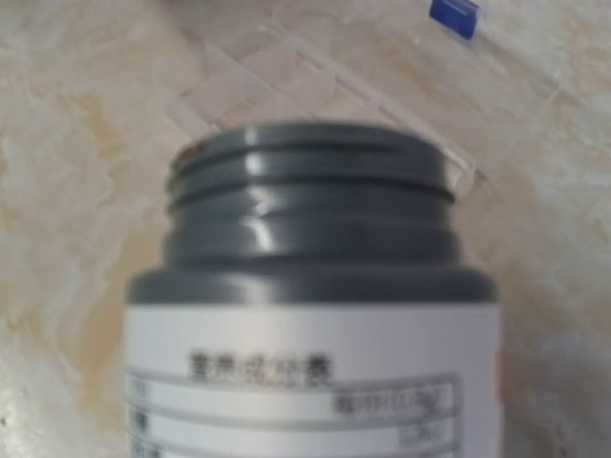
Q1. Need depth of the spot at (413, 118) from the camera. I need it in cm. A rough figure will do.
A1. 21 centimeters.

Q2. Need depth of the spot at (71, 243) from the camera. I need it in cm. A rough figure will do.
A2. 18 centimeters.

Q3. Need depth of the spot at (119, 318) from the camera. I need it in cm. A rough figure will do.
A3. 16 centimeters.

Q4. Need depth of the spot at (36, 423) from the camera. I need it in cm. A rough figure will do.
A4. 14 centimeters.

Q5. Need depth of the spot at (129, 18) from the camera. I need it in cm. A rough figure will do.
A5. 25 centimeters.

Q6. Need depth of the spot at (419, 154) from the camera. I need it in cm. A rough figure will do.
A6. 6 centimeters.

